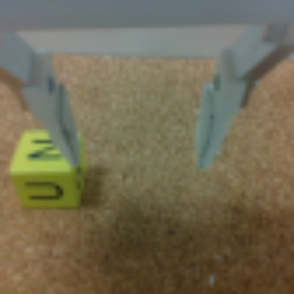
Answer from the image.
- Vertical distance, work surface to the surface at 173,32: 2 centimetres
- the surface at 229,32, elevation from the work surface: 2 centimetres
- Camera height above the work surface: 19 centimetres
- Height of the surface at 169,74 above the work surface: 0 centimetres
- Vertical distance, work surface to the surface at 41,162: 3 centimetres
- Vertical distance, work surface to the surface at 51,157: 3 centimetres
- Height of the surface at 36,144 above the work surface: 3 centimetres
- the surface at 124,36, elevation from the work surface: 2 centimetres
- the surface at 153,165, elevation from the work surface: 0 centimetres
